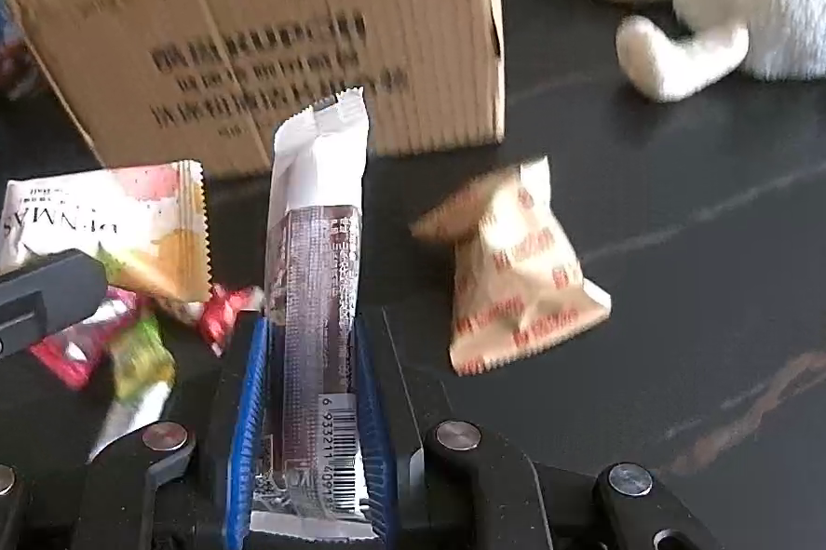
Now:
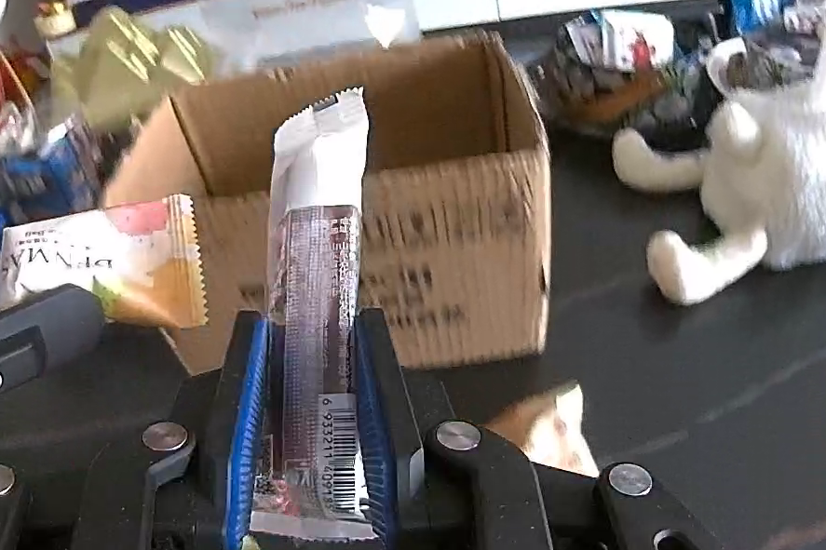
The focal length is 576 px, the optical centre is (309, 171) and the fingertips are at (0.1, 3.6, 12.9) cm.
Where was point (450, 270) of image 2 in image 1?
[386, 19]
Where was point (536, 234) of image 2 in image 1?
out of view
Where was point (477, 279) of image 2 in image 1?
[418, 32]
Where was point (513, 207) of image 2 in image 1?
out of view
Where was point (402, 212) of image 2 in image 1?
out of view
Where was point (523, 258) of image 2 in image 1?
[469, 2]
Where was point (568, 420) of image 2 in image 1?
[534, 193]
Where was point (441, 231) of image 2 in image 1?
out of view
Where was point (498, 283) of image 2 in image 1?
[443, 36]
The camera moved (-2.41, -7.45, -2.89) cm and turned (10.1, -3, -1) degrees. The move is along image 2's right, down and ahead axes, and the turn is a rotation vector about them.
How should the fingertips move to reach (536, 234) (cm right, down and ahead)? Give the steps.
Match in image 1: out of view, so can't triangulate
Estimated depth ≈ 26.8 cm
Right of the camera ≈ 11.3 cm
Down from the camera ≈ 3.1 cm
From the fingertips = (right, down, depth) − fingertips = (11.3, 3.1, 26.8) − (0.1, 3.6, 12.9) = (11.2, -0.5, 13.9) cm
Would closing now pinch that exact spot? no
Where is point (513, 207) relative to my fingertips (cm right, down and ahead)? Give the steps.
Match in image 1: out of view, so can't triangulate
Estimated depth ≈ 26.1 cm
Right of the camera ≈ 9.7 cm
Down from the camera ≈ 1.7 cm
From the fingertips = (right, down, depth) − fingertips = (9.7, 1.7, 26.1) − (0.1, 3.6, 12.9) = (9.6, -1.9, 13.2) cm
Would closing now pinch that exact spot? no
